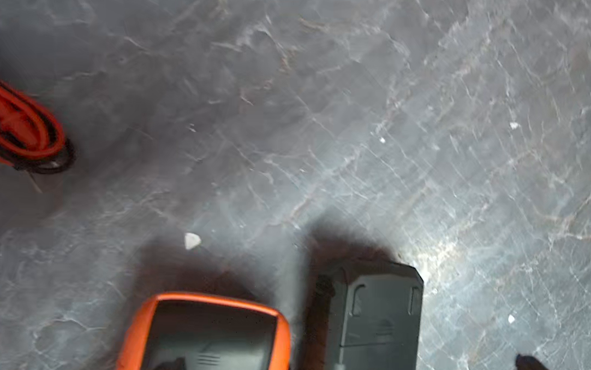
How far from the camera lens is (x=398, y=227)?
0.231 meters

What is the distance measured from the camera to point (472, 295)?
23.7 cm

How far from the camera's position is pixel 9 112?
0.197 m

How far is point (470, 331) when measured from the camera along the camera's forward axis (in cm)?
23.9

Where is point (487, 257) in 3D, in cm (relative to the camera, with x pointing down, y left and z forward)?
(4.6, -13.1, 23.7)

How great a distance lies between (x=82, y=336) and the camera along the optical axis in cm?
22.0

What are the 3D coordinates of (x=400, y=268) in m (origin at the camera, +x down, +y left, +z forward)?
(0.044, -0.060, 0.204)

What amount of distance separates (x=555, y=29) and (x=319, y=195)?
0.653ft

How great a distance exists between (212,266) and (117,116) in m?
0.093

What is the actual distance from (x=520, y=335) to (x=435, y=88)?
0.172 meters

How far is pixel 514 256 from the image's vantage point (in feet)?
0.782

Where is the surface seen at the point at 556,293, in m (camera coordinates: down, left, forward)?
(0.073, -0.188, 0.243)

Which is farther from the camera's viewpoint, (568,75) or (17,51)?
(568,75)

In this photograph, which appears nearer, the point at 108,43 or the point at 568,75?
the point at 108,43

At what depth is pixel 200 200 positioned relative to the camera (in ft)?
0.723

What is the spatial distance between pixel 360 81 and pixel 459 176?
0.088 metres

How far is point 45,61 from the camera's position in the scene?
210 millimetres

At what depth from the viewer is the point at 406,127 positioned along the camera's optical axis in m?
0.227

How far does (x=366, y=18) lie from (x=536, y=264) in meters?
0.196

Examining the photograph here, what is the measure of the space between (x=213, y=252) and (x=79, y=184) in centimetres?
7.7

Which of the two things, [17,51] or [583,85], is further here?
[583,85]
